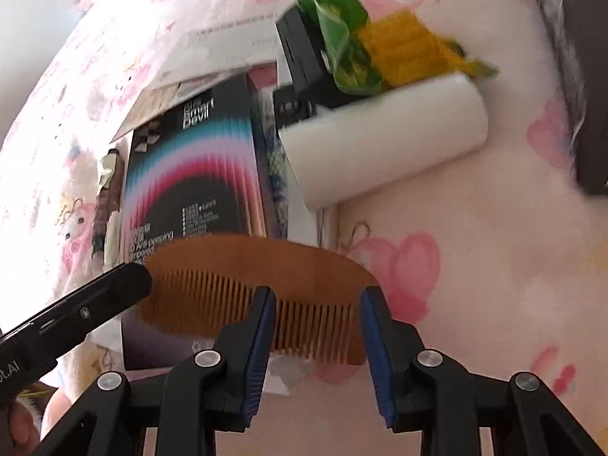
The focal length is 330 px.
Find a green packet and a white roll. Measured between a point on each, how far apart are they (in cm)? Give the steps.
Green packet: at (355, 72), depth ≈ 15.3 cm
White roll: at (359, 148), depth ≈ 14.7 cm
Offset across the image ≈ 3.9 cm
Depth offset = 15.3 - 14.7 = 0.6 cm
Total distance = √(offset across the image² + depth offset²) = √(3.9² + 0.6²) = 3.9 cm
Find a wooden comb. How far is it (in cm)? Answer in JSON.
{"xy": [206, 279], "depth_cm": 14.0}
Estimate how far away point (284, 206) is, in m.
0.181
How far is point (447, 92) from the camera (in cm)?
14.7
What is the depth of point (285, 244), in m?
0.139
